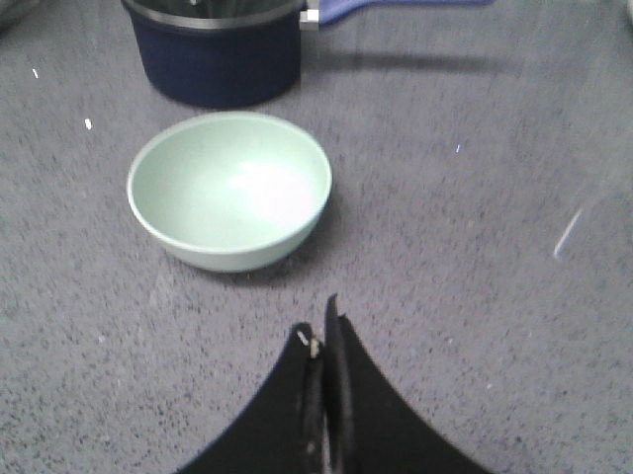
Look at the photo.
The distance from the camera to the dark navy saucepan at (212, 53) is 40.9 centimetres.
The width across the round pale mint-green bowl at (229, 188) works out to 13.0 centimetres.
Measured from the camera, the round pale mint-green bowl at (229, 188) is 39.0 centimetres away.
